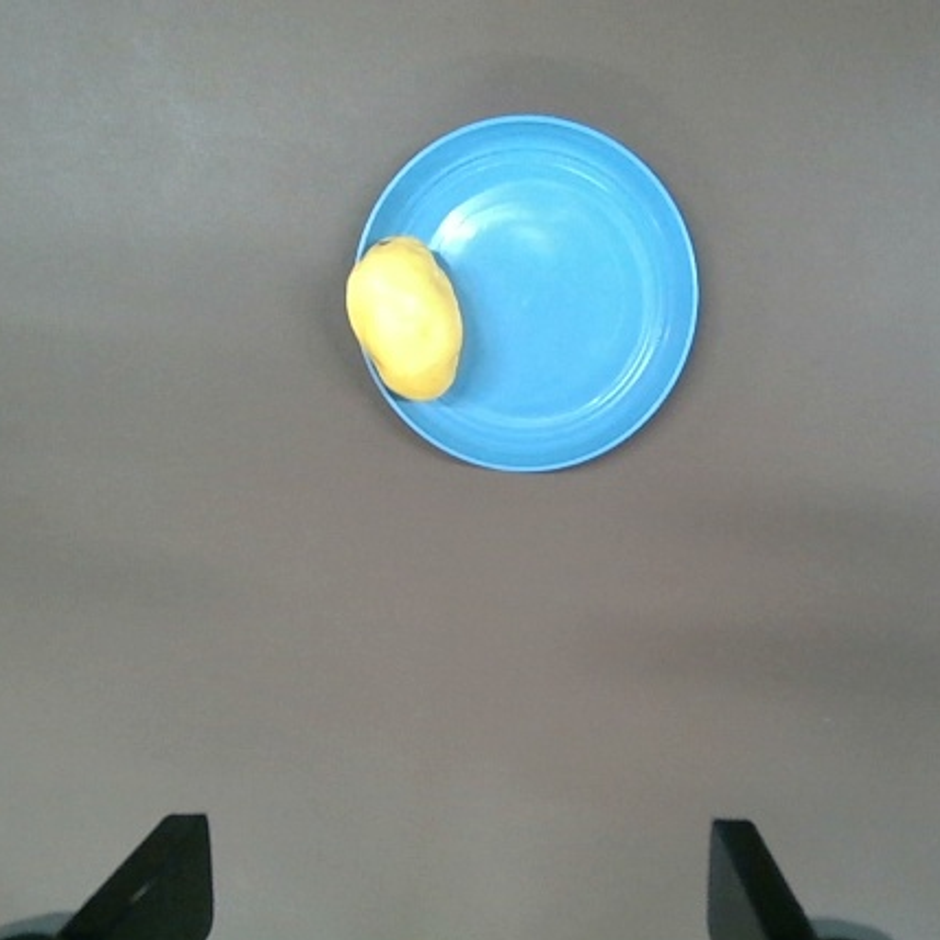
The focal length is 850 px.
right or left: where does the plate at <575, 285> have to go to get to the potato?

left

Would the fingertips overshoot the level of the potato were the gripper moved 20cm forward along its axis? Write 1 for yes and 0 for no.

0

